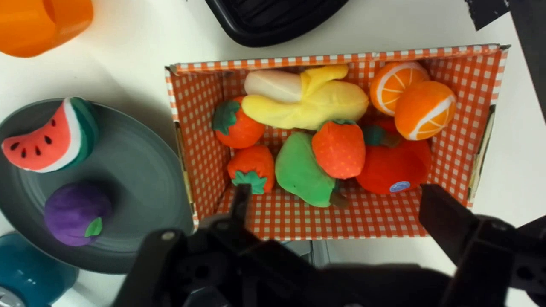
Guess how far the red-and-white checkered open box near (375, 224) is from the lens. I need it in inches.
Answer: 12.5in
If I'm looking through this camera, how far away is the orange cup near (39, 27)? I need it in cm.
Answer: 30.9cm
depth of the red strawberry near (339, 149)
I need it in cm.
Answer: 28.4cm
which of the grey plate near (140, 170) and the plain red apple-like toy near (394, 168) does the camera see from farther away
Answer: The grey plate
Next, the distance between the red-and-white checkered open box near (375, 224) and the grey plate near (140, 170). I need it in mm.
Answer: 288mm
